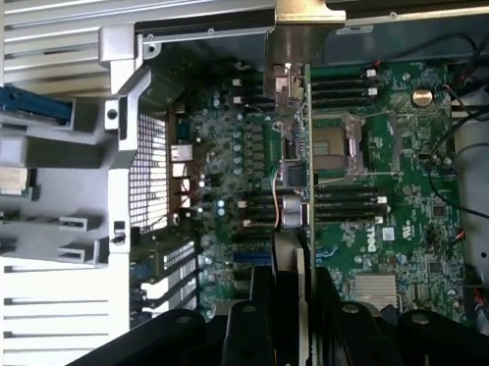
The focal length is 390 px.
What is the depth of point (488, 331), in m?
0.387
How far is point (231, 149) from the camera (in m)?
0.443
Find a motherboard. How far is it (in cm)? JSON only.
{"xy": [246, 149], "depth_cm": 44.0}
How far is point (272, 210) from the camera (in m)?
0.427
